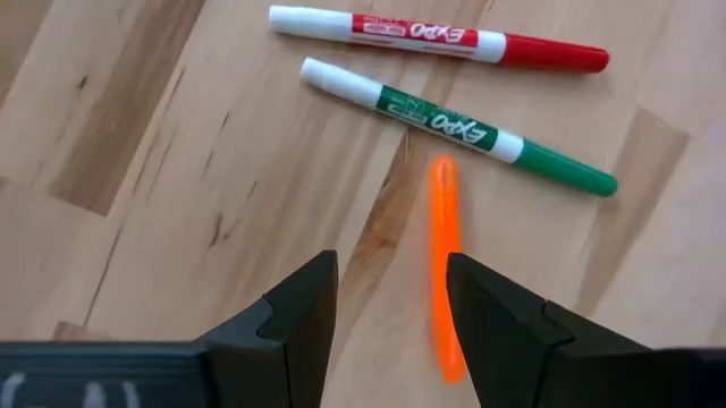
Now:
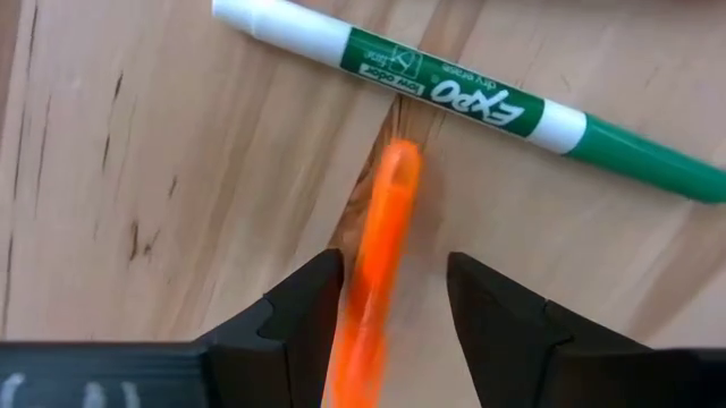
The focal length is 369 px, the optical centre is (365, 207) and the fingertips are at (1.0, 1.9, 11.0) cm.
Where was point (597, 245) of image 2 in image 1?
[542, 233]
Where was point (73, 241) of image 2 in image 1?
[170, 232]
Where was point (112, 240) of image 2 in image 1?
[199, 231]
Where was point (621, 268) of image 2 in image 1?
[562, 252]
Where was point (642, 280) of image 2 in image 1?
[578, 262]
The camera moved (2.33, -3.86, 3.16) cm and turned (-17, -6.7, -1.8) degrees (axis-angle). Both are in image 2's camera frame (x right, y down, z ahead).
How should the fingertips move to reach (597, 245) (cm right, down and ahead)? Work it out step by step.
In image 1: (542, 233)
Lens distortion: small
Without the rotation = (542, 233) rotated by (17, 6.7, 1.8) degrees = (604, 127)
Shift in y = 127 - 245 = -118 px
Pixels from centre = 127 - 207 = -80 px
Depth = (focal length * move down - pixels from centre * move ahead) / shift = (369 * (-3.86) - (-80) * 3.16) / (-118) = (-1424.34 - (-252.8)) / (-118) = -1171.54 / (-118) = 9.9 cm
Right of the camera = (x - centre x) * depth / focal length = (597 - 365) * 9.9 / 369 = 6.2 cm
Down from the camera = (y - centre y) * depth / focal length = (245 - 207) * 9.9 / 369 = 1.0 cm
Offset = (right, down, depth) - fingertips = (6.2, 1.0, 9.9) - (1.0, 1.9, 11.0) = (5.2, -0.9, -1.1) cm
Between the fingers? no
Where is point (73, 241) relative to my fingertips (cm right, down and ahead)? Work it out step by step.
In image 1: (170, 232)
Lens distortion: small
Without the rotation = (170, 232) rotated by (17, 6.7, 1.8) degrees = (219, 117)
Shift in x = 219 - 73 = 146 px
Pixels from centre = 219 - 365 = -146 px
Depth = (focal length * move right - pixels from centre * move ahead) / shift = (369 * 2.33 - (-146) * 3.16) / 146 = (859.77 - (-461.36)) / 146 = 1321.13 / 146 = 9.0 cm
Right of the camera ~ -7.3 cm
Down from the camera ~ 0.9 cm
Offset = (right, down, depth) - fingertips = (-7.3, 0.9, 9.0) - (1.0, 1.9, 11.0) = (-8.3, -1.0, -2.0) cm
Between the fingers? no
